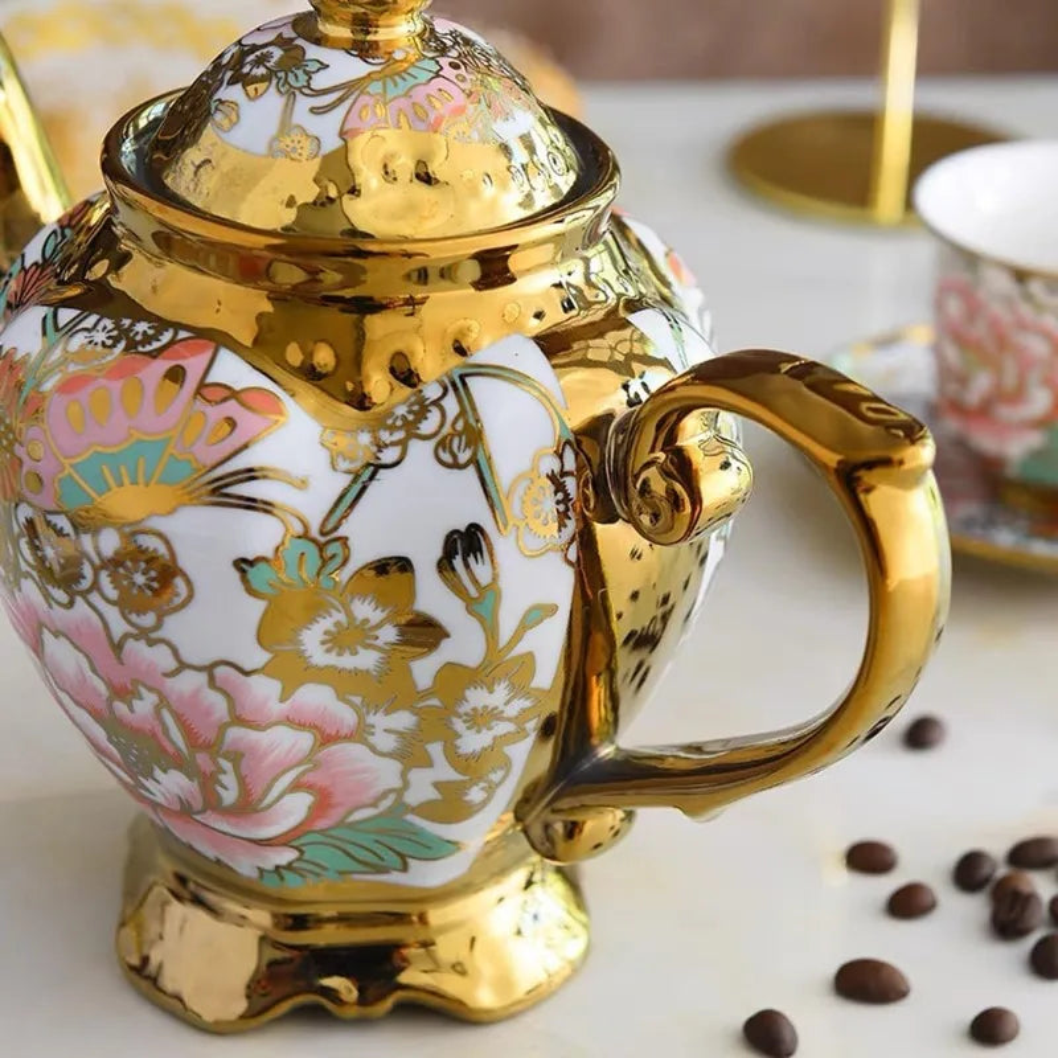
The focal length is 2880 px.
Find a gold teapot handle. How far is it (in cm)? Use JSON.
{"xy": [681, 508], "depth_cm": 42.5}
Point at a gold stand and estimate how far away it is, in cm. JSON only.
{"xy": [344, 942], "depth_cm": 48.1}
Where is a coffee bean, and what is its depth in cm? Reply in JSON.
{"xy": [870, 981], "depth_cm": 49.1}
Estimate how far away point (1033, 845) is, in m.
0.525
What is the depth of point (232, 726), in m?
0.435
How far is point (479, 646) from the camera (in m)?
0.431
